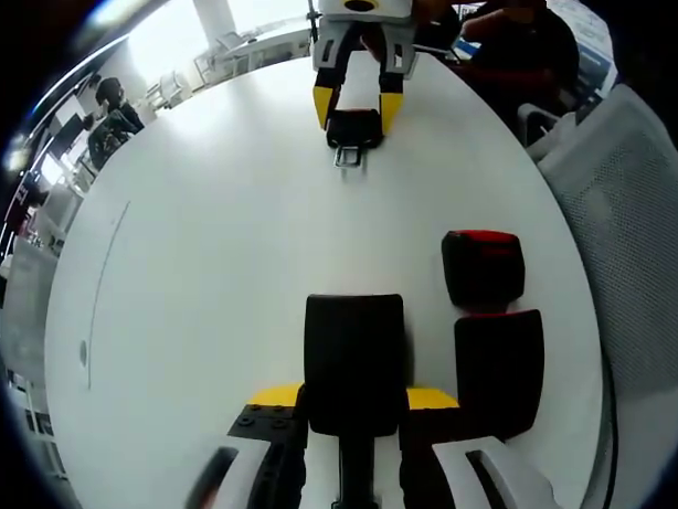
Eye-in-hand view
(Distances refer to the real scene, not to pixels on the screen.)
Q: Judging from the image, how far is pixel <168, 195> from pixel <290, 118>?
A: ~0.178 metres.
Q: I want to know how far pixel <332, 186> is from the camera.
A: ~0.190 metres.
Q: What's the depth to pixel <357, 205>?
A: ~0.177 metres.
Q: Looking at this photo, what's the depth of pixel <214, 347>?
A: ~0.142 metres.
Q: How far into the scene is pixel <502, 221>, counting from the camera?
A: ~0.157 metres.
